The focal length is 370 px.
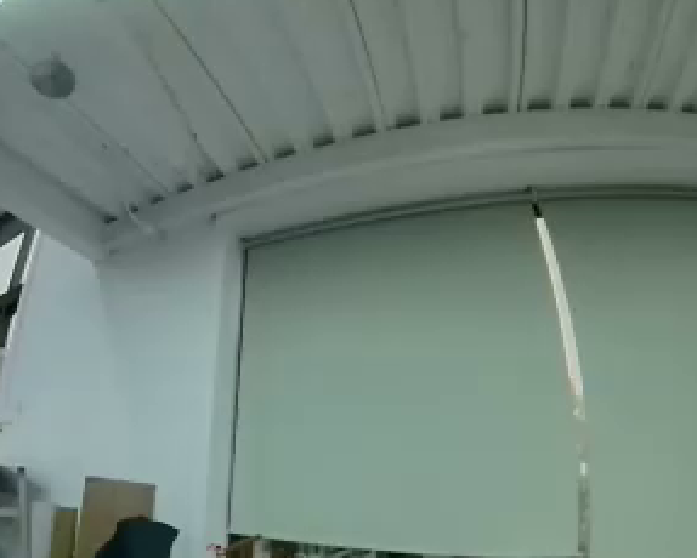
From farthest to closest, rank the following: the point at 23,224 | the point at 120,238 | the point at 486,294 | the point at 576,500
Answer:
the point at 23,224, the point at 120,238, the point at 486,294, the point at 576,500

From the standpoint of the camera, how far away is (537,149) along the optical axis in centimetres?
201.4

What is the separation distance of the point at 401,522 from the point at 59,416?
2.35 meters

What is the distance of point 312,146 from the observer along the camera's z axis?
2.24 meters

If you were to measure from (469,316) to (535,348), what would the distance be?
1.128 feet

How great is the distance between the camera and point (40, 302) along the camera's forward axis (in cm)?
252.3

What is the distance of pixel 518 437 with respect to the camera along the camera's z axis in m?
1.53

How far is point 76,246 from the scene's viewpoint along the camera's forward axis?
227.6cm

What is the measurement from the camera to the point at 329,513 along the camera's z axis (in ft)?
4.93

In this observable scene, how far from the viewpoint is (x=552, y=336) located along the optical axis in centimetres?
172.7

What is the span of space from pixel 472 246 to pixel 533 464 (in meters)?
1.12

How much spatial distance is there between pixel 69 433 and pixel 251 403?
1.36m

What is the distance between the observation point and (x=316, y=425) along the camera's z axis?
5.675ft

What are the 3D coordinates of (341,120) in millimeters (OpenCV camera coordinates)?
(-16, -882, 2102)

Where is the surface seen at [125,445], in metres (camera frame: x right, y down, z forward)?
(-1.280, 0.914, 1.685)

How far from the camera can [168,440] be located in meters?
1.65

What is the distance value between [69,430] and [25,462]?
1.991 feet

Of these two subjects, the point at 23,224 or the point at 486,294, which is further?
the point at 23,224

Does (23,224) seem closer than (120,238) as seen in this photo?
No

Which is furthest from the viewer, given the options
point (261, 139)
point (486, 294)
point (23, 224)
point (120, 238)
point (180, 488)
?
point (23, 224)

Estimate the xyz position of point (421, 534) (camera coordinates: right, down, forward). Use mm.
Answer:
(387, 1099, 1392)

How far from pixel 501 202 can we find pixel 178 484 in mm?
2327
